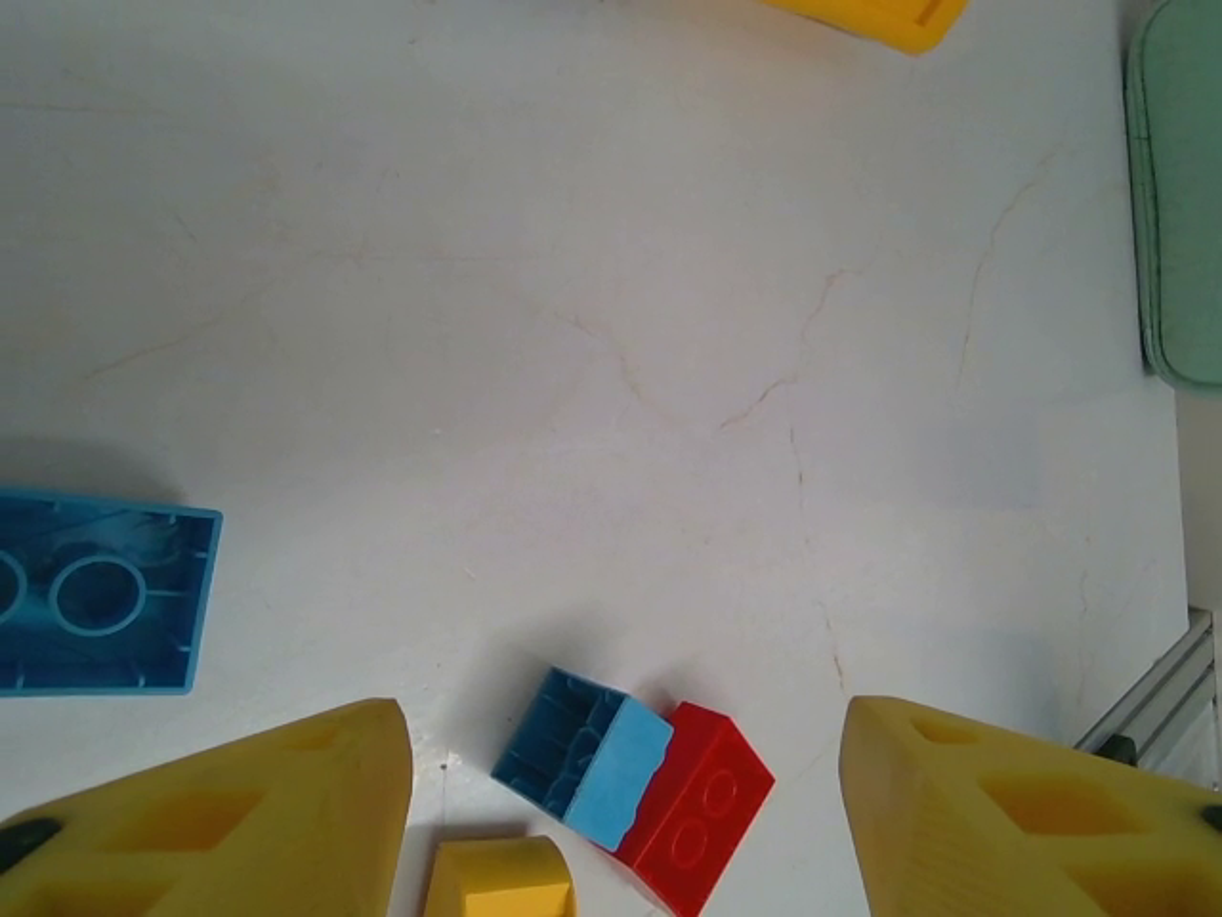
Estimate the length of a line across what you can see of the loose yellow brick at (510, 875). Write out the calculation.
True span ~ 3.4 cm
Edges: (428, 875), (569, 875)
Span in the image = 569 - 428 = 141 px
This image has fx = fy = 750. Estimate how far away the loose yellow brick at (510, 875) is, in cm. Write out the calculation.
Distance from the camera = focal length * true span / span in the image = 750 * 3.4 / 141 = 18.1 cm
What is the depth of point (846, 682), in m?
0.285
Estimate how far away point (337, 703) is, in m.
0.166
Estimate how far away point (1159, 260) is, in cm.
48.1
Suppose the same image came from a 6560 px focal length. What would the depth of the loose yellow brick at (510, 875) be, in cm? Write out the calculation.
Distance from the camera = focal length * true span / span in the image = 6560 * 3.4 / 141 = 158.2 cm
